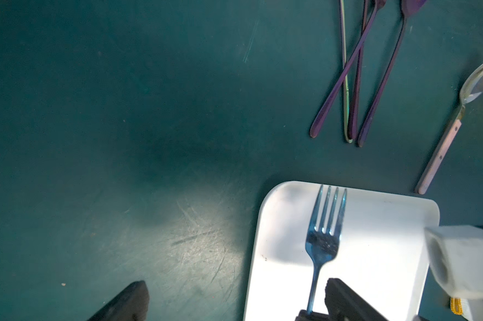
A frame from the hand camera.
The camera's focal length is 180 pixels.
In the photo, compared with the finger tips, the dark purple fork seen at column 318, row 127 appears higher.
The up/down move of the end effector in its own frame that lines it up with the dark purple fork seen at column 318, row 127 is 3.6 cm up.
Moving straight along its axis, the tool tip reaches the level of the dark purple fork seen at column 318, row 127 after 13.3 cm.
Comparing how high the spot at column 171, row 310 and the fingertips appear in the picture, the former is lower.
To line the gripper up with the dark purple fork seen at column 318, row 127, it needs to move 8.6 cm to the right.
